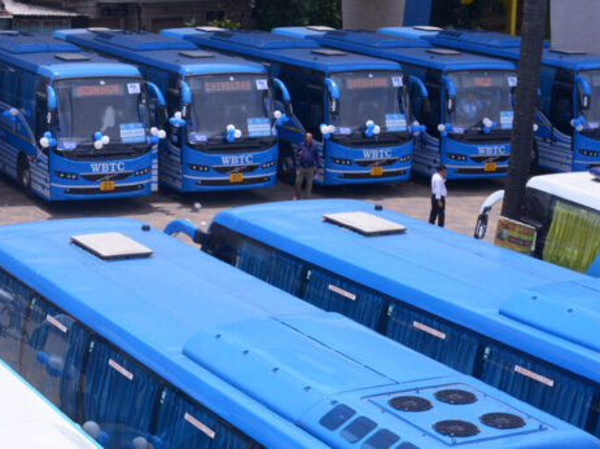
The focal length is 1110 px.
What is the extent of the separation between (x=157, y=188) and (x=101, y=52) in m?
6.56

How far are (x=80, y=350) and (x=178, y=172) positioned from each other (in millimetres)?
13013

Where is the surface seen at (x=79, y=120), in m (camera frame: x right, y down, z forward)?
(-3.98, -1.87, 19.87)

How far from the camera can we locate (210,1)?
130 feet

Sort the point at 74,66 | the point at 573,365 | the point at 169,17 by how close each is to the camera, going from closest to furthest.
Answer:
the point at 573,365 < the point at 74,66 < the point at 169,17

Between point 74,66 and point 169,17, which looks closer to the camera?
point 74,66

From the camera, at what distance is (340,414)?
248 inches

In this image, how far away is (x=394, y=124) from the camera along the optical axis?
22.4 meters

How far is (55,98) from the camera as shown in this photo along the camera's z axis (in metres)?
19.5

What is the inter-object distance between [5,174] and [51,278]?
14188mm

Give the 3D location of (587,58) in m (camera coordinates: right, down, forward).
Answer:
(6.19, -3.57, 24.05)

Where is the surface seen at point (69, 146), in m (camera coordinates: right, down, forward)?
(-4.13, -1.39, 19.69)

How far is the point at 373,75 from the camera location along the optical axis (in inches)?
881

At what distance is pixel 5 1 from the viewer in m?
37.8

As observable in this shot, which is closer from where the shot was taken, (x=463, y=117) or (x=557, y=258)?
(x=557, y=258)

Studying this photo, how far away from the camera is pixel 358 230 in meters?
11.0

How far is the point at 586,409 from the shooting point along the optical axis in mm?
7997

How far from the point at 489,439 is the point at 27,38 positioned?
20.3 m

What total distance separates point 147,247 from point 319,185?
46.4 ft

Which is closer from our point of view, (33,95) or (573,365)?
(573,365)

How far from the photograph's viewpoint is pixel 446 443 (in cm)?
591

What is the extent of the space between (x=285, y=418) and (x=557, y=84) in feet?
61.0

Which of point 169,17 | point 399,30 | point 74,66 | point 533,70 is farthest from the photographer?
point 169,17
